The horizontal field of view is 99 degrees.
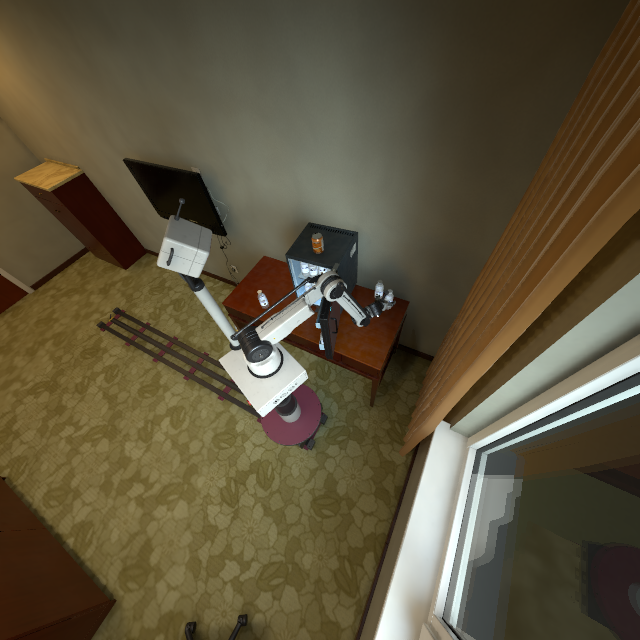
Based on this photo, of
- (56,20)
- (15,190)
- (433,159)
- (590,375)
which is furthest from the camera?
(15,190)

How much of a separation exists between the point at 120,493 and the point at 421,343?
2.710m

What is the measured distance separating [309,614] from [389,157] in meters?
2.617

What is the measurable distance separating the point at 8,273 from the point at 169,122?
327.6 cm

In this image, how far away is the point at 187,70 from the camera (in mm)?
1470

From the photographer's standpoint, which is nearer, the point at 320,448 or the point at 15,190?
the point at 320,448

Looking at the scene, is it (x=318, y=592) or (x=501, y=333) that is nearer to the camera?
(x=501, y=333)

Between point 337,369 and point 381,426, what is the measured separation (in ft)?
2.025

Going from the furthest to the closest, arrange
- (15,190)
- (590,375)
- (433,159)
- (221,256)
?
(15,190) > (221,256) > (433,159) > (590,375)

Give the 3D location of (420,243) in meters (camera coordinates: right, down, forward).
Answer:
(0.595, -0.453, 1.600)

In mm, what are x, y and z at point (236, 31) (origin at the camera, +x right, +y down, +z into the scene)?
(-376, -1299, 1217)

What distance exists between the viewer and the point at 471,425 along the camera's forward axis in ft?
3.803

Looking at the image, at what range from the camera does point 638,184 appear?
0.330 meters

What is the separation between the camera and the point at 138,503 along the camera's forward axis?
2055 millimetres

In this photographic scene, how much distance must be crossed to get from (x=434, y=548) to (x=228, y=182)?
239.5cm

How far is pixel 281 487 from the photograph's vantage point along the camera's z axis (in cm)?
202.3

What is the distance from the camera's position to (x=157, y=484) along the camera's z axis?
2117mm

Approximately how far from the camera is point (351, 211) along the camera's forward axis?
1.661 meters

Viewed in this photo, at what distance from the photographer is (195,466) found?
7.101ft

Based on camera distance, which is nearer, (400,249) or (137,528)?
(400,249)

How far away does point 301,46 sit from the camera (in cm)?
114.4

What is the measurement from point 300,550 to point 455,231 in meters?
2.214

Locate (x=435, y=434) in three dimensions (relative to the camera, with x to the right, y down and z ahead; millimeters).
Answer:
(554, 549, 1297)
